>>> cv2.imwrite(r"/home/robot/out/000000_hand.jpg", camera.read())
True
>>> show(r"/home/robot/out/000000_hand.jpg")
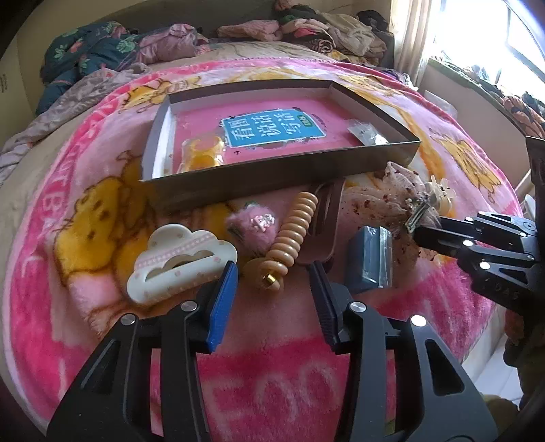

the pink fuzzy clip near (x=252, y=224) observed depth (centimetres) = 13.2
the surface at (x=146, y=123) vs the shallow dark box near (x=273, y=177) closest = shallow dark box near (x=273, y=177)
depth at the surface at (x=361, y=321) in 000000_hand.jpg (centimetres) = 6.7
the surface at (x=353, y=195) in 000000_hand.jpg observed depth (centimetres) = 16.3
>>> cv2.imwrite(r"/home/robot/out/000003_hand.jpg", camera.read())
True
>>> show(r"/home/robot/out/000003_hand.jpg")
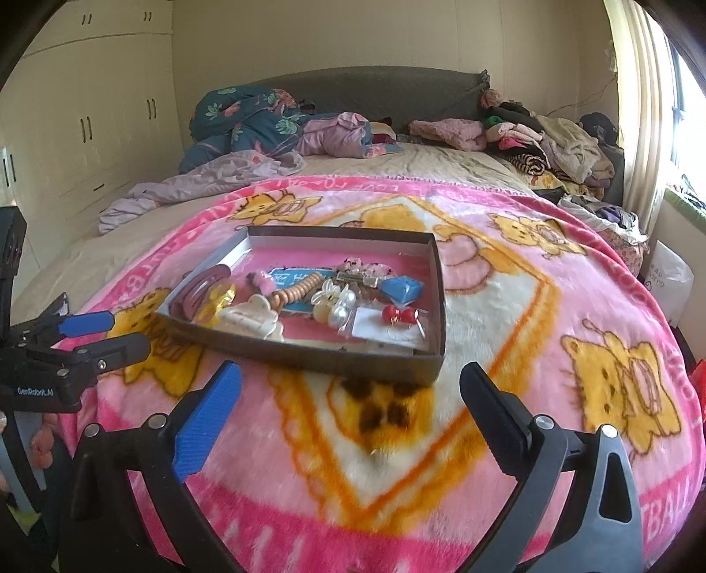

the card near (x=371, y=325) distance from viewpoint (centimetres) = 24.5
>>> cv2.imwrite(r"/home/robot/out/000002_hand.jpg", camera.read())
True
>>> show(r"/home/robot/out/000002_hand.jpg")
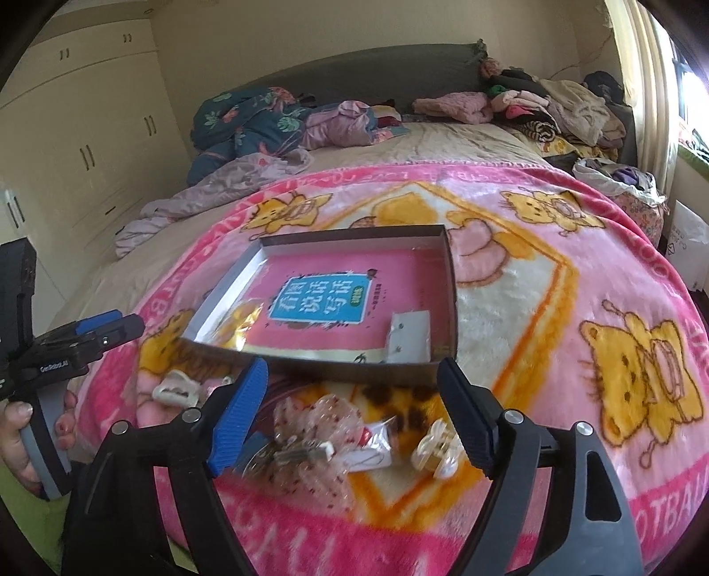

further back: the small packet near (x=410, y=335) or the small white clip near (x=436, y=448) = small packet
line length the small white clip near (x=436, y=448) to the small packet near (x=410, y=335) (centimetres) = 11.5
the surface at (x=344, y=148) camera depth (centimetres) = 114.2
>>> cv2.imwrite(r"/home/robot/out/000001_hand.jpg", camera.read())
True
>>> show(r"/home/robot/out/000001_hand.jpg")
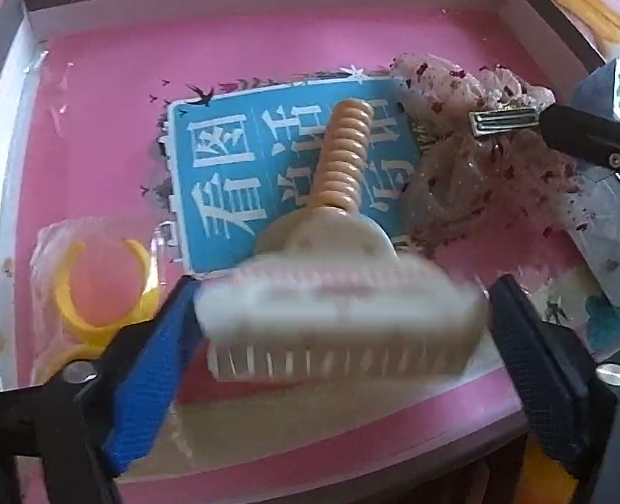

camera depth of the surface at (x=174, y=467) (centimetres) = 12.1
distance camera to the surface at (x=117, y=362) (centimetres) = 8.3
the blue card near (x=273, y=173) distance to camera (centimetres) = 17.0
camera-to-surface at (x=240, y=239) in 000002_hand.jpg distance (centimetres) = 54.0
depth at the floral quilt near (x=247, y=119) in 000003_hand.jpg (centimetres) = 110.9
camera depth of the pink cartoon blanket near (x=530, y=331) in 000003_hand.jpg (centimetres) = 25.0
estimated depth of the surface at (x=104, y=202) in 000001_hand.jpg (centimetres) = 15.8
